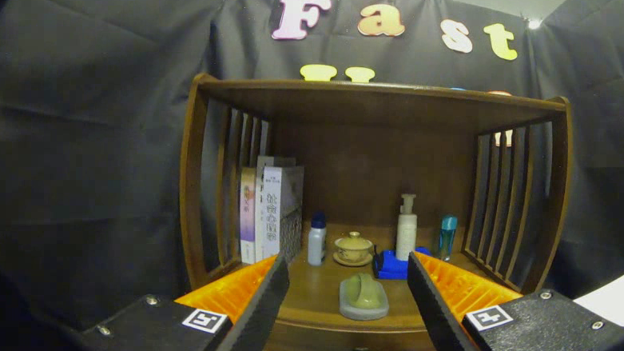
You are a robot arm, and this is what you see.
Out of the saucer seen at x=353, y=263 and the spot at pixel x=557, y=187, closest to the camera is the spot at pixel x=557, y=187.
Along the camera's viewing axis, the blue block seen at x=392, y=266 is 0.495 m out.
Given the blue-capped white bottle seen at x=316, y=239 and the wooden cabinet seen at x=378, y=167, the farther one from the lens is the wooden cabinet.
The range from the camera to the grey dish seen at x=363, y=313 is 0.325 m.
